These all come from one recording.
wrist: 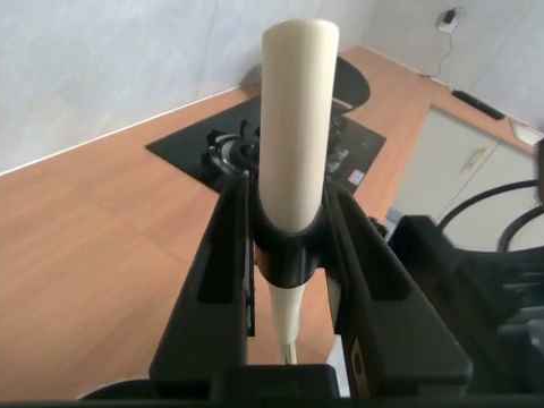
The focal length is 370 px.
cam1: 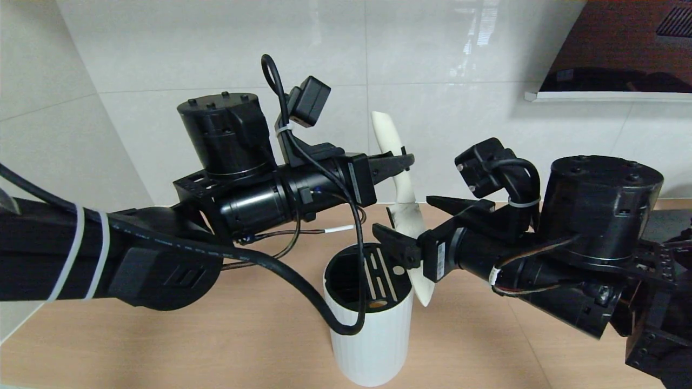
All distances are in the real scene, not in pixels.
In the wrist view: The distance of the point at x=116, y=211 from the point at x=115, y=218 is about 1.4 cm.
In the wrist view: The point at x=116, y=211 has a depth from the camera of 56.3 cm.
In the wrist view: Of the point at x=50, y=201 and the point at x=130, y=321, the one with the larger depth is the point at x=50, y=201.
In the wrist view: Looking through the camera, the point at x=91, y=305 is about 44.5 cm away.
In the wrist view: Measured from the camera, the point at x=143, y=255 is 52.8 cm away.
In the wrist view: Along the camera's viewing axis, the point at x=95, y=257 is 49.6 cm out.
